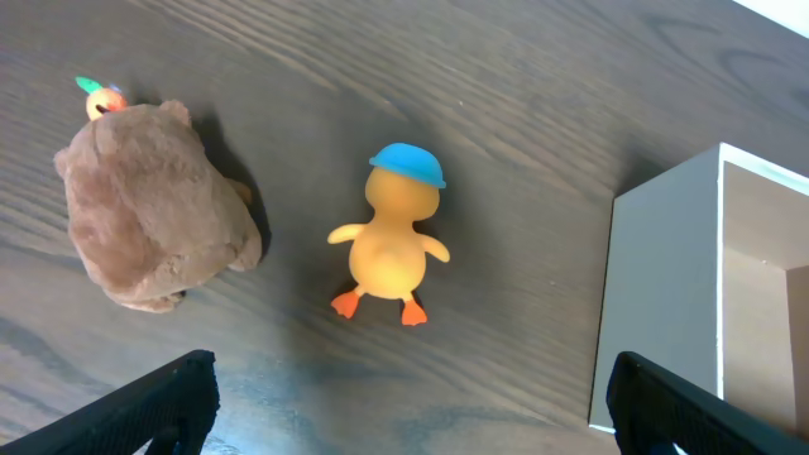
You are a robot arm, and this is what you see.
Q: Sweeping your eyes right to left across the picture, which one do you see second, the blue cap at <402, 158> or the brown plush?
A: The brown plush.
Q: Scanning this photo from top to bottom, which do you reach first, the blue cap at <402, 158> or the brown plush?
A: The blue cap.
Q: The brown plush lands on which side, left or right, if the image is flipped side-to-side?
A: Right.
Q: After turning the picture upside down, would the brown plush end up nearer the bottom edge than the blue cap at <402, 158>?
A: No.
